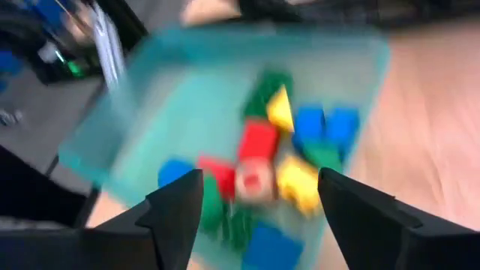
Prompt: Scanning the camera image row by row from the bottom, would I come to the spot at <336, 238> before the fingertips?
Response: Yes

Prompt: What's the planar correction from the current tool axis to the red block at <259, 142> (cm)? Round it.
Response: 1 centimeter right, 2 centimeters down

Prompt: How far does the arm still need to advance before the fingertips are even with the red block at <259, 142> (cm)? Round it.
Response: 10 centimeters

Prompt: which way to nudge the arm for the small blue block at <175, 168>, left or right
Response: Left

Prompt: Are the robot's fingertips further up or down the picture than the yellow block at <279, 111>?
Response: Down

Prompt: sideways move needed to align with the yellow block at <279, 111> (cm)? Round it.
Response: 2 centimeters right

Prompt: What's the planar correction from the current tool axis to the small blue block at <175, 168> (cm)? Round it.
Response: 7 centimeters left, 6 centimeters down

